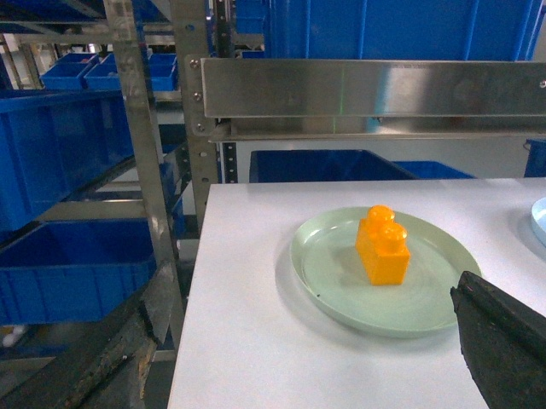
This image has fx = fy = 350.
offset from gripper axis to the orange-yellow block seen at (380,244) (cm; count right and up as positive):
[+8.3, -11.4]
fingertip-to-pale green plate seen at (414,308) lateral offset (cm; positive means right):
+11.0
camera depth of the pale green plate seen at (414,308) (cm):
30.3
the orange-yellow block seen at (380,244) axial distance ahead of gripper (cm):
17.9
